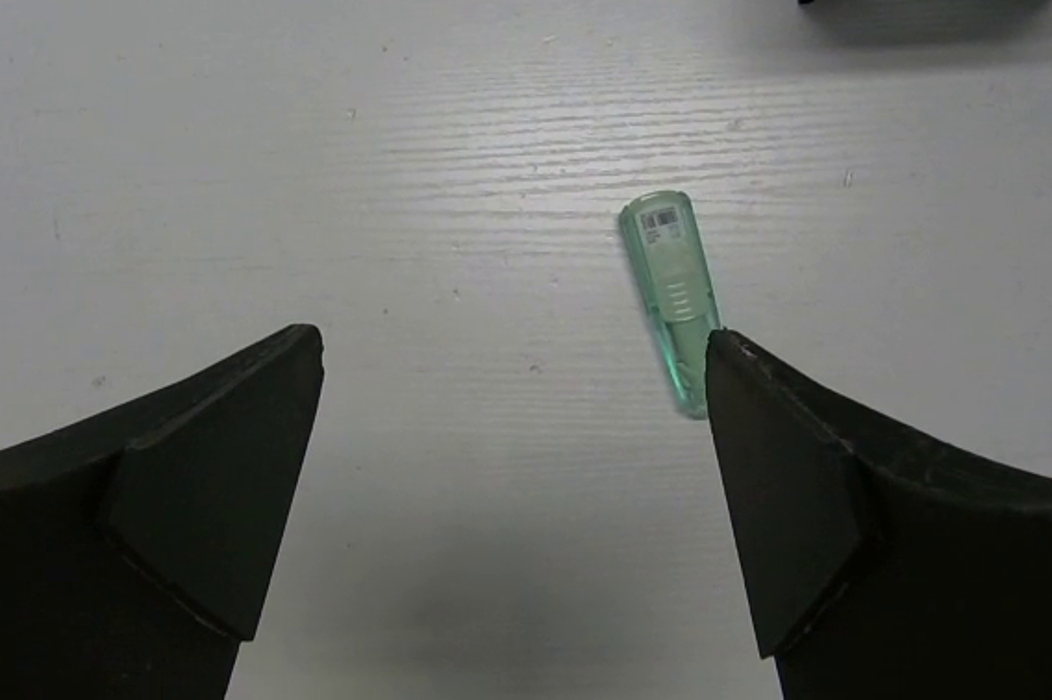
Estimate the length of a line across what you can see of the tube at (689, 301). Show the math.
Actual size ~ 2.5 cm
Endpoints: (649, 314), (713, 295)
Size in pixels = sqrt((713 - 649)**2 + (314 - 295)**2) = 67 px
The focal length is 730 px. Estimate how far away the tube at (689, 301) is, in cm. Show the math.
Depth = focal length * actual size / size in pixels = 730 * 2.5 / 67 = 27.2 cm
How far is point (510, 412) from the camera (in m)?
0.278
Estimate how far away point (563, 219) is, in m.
0.284
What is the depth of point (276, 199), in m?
0.287
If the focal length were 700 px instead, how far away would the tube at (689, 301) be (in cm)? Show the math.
Depth = focal length * actual size / size in pixels = 700 * 2.5 / 67 = 26.1 cm
